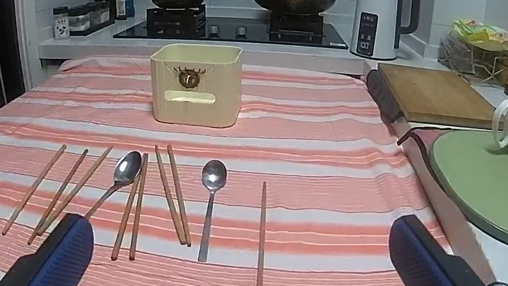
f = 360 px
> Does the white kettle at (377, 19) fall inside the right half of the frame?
yes
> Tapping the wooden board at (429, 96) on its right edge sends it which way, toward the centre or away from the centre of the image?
toward the centre
